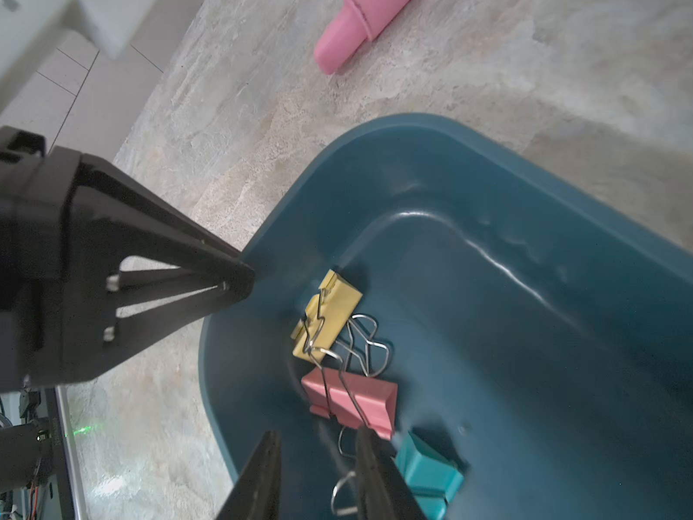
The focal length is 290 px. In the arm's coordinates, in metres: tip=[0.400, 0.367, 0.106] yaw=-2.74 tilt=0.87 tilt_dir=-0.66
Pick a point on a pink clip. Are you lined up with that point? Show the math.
Pink clip: pixel (375, 394)
Spot straight below the gripper: (380, 414)
Error right in the picture ~ -0.003 m
Error up in the picture ~ 0.009 m
Picture right, in the arm's axes = (cos(yaw), sin(yaw)) = (cos(-2.74), sin(-2.74)) = (-0.920, -0.391)
Picture up, in the arm's axes = (-sin(yaw), cos(yaw)) = (0.391, -0.920)
Move = error right * picture right + error up * picture up = -0.003 * (-0.920, -0.391) + 0.009 * (0.391, -0.920) = (0.006, -0.007) m
Target = tip + move = (0.400, 0.367) + (0.006, -0.007) = (0.406, 0.360) m
Length of the move = sqrt(0.006**2 + (-0.007)**2) = 0.009 m
Lined up (within 0.02 m)? 0.009 < 0.02, so yes
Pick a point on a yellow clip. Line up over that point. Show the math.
Yellow clip: pixel (340, 296)
Spot straight below the gripper: (380, 414)
Error right in the picture ~ -0.021 m
Error up in the picture ~ 0.058 m
Picture right, in the arm's axes = (cos(yaw), sin(yaw)) = (cos(-2.74), sin(-2.74)) = (-0.920, -0.391)
Picture up, in the arm's axes = (-sin(yaw), cos(yaw)) = (0.391, -0.920)
Move = error right * picture right + error up * picture up = -0.021 * (-0.920, -0.391) + 0.058 * (0.391, -0.920) = (0.042, -0.045) m
Target = tip + move = (0.400, 0.367) + (0.042, -0.045) = (0.442, 0.322) m
Length of the move = sqrt(0.042**2 + (-0.045)**2) = 0.062 m
Lined up already (within 0.02 m)? 0.062 >= 0.02, so no
